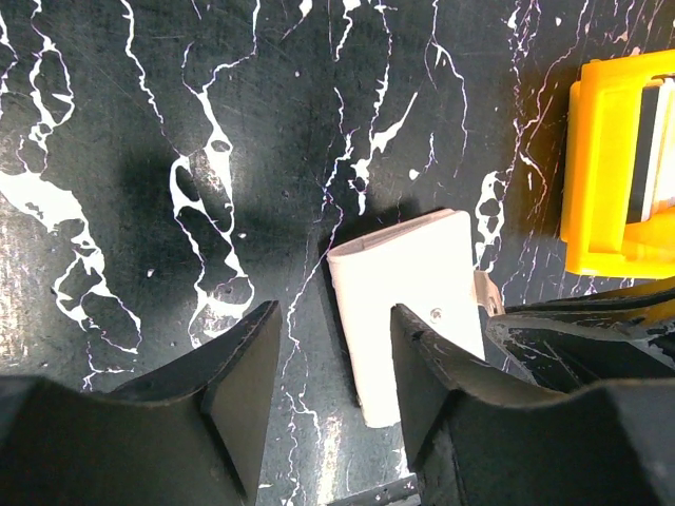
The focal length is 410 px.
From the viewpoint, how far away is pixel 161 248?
161mm

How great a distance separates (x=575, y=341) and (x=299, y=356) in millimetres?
122

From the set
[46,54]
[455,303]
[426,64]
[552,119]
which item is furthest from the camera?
[552,119]

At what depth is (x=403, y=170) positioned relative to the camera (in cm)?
20.6

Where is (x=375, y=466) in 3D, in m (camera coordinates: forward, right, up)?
(0.255, 0.023, -0.131)

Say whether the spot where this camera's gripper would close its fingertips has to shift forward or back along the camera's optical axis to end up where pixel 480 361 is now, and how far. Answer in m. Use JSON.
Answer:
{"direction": "back", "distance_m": 0.058}

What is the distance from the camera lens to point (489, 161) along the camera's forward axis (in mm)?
232

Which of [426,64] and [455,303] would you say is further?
[455,303]

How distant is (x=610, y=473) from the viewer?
3.4cm

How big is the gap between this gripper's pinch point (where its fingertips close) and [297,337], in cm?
6.0

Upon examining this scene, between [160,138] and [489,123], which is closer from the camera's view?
[160,138]

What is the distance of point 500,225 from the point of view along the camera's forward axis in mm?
250

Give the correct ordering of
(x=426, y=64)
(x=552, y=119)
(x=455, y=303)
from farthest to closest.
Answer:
(x=552, y=119) → (x=455, y=303) → (x=426, y=64)

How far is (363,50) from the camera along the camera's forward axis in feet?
0.587

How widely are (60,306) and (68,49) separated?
8.9 cm

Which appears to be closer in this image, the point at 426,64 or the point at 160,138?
the point at 160,138

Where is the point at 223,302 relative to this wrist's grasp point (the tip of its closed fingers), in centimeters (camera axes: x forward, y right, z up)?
(3.0, -4.9, 0.0)

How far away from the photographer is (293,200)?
18.3 cm

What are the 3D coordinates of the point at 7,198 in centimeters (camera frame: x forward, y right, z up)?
(13.4, -10.9, 1.9)

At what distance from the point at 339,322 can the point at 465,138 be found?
0.388 ft

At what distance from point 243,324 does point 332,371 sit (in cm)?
11.3

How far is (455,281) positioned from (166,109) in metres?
0.155

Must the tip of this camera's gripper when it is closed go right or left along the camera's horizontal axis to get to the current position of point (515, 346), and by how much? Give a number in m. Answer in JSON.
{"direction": "right", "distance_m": 0.081}

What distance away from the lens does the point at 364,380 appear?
0.211 m

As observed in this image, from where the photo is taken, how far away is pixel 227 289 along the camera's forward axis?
0.586ft

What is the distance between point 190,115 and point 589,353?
0.171m

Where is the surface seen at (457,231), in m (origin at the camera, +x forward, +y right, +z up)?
(0.205, 0.059, 0.013)
